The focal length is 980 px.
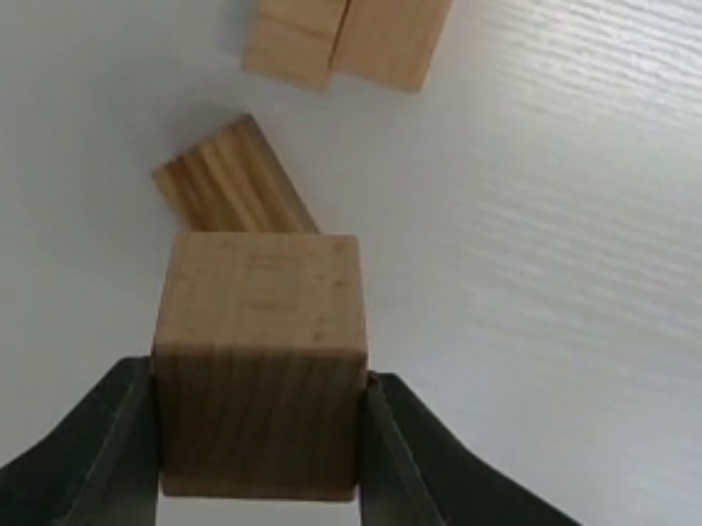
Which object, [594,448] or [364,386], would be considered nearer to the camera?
[364,386]

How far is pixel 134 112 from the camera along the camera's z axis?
1.007ft

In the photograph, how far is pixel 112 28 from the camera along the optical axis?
0.984 ft

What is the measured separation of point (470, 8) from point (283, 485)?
0.187 m

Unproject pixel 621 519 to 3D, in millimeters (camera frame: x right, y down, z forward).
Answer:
(89, 85, 332)

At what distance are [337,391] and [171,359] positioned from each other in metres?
0.023

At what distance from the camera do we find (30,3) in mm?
300

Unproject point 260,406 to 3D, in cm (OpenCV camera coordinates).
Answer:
(-1.3, 2.0, 13.6)

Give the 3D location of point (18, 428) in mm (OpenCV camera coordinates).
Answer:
(-120, 60, 344)

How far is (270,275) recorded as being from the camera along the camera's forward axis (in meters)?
0.145

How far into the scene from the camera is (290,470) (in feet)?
0.465

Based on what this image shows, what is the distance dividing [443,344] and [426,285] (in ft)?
0.068

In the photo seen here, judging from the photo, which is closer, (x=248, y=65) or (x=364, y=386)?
(x=364, y=386)

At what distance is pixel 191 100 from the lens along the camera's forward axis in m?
0.304

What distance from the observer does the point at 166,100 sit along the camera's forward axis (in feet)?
1.000

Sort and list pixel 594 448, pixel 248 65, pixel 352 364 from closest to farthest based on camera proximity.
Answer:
pixel 352 364
pixel 248 65
pixel 594 448

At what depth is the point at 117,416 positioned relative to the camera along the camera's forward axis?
0.113m

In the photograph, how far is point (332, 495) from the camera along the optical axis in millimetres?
145

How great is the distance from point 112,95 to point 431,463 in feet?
0.768

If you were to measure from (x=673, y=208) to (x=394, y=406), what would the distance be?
205 millimetres

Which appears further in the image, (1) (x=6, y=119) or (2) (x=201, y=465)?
(1) (x=6, y=119)

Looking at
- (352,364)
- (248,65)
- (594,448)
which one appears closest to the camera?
(352,364)

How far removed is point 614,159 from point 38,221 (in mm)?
186
